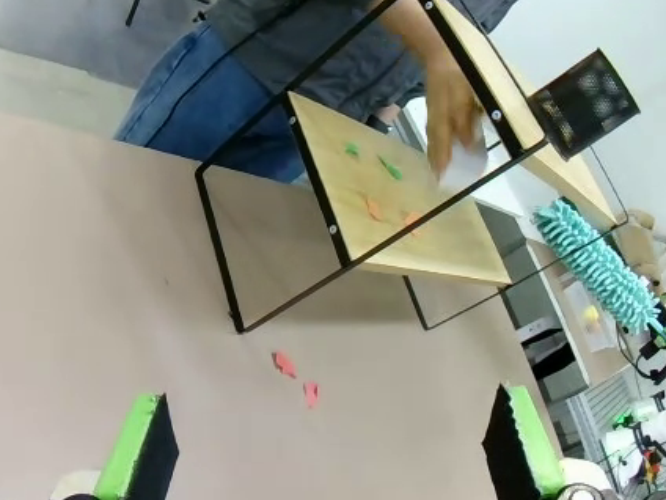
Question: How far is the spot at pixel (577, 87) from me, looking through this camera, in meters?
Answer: 0.527 meters

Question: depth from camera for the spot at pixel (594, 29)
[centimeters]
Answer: 233.1 centimeters

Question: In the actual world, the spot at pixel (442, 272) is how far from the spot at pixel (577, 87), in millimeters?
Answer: 245 millimeters

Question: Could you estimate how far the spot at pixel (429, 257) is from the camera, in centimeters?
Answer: 60.9 centimeters

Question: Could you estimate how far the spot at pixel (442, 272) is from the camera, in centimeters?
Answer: 61.3 centimeters

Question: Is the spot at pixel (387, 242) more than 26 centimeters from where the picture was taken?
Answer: yes

